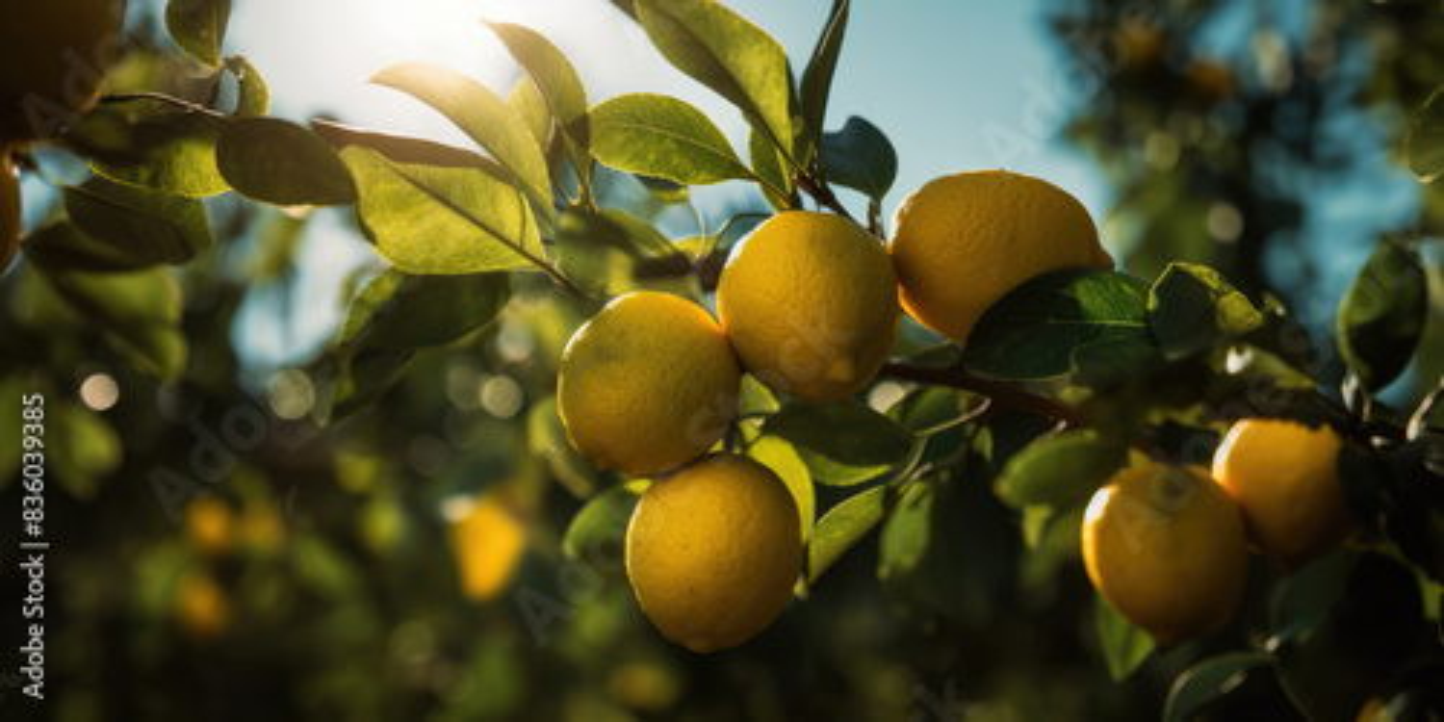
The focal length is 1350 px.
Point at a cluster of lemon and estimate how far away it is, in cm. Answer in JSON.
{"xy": [795, 350], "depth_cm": 45.5}
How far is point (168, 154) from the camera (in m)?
0.471
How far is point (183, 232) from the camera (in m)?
0.537
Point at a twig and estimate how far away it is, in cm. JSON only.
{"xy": [992, 391], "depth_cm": 55.8}
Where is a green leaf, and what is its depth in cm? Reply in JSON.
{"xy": [443, 218], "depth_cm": 47.0}
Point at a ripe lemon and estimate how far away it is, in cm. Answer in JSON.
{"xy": [983, 244], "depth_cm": 46.9}
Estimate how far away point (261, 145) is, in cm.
44.4
